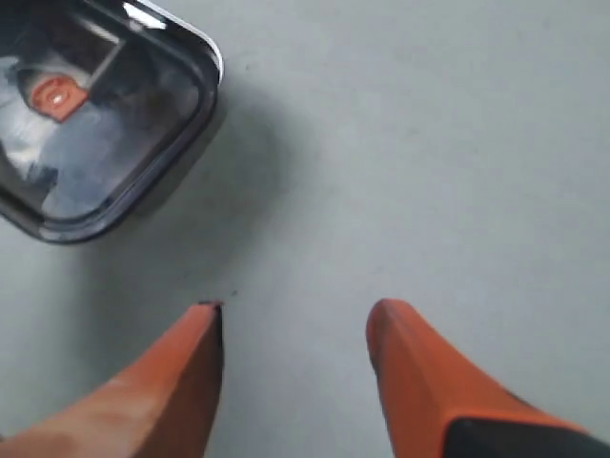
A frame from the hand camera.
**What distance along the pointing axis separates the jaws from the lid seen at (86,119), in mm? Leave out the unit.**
223

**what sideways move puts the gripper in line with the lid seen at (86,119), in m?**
left: 0.145

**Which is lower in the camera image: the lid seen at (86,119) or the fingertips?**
the fingertips

